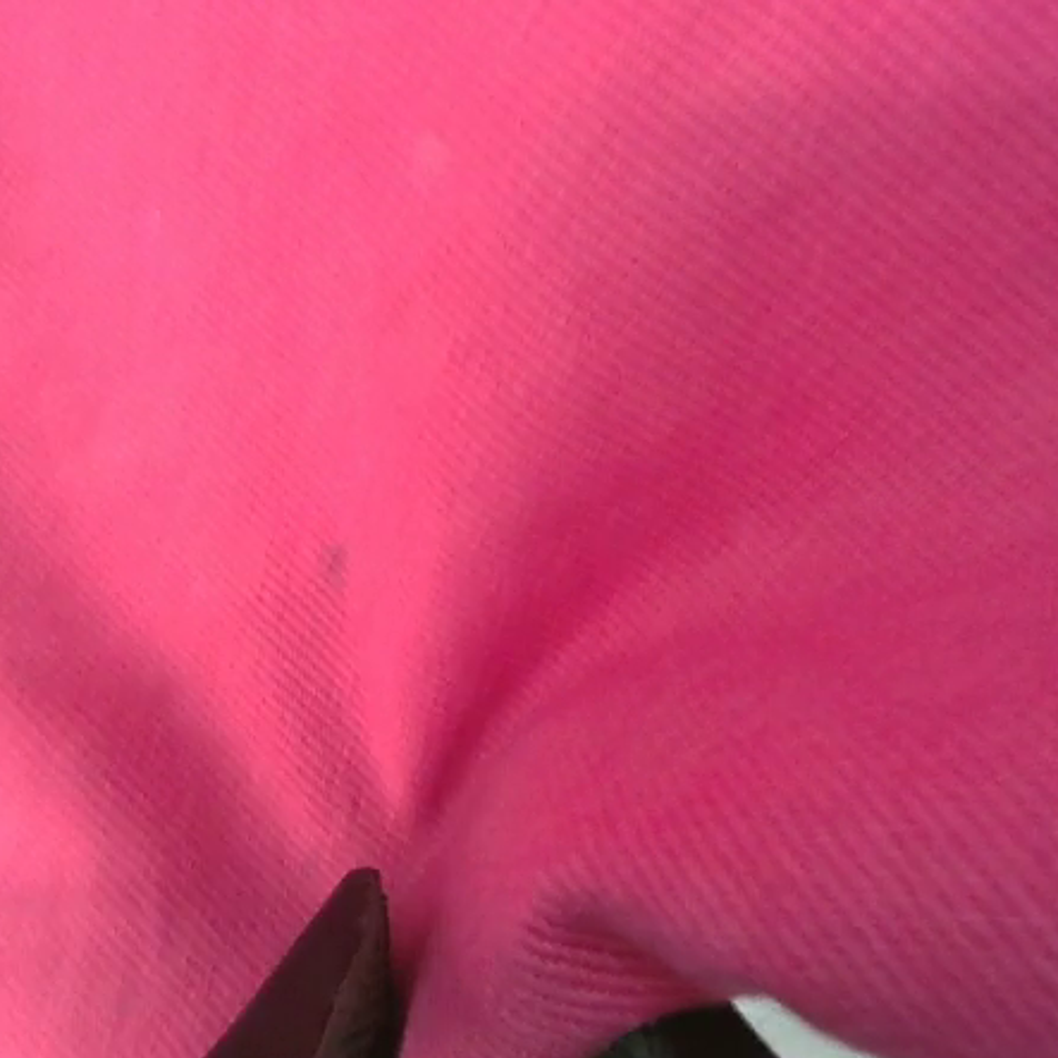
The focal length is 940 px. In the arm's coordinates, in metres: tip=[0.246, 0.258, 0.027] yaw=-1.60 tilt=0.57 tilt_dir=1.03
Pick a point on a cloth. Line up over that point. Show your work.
Cloth: pixel (457, 431)
Going straight down, the gripper lands at: (484, 919)
Offset right in the picture ≈ -0.007 m
Offset up in the picture ≈ 0.049 m
Picture right, in the arm's axes = (cos(yaw), sin(yaw)) = (cos(-1.60), sin(-1.60)) = (-0.029, -1.000)
Picture up, in the arm's axes = (-sin(yaw), cos(yaw)) = (1.000, -0.029)
Move = offset right · picture right + offset up · picture up = -0.007 · (-0.029, -1.000) + 0.049 · (1.000, -0.029) = (0.049, 0.006) m
Target = tip + move = (0.246, 0.258) + (0.049, 0.006) = (0.295, 0.264) m
Length of the move = √(0.049² + 0.006²) = 0.049 m
Lined up before moving (within 0.02 m)? 0.049 ≥ 0.02, so no
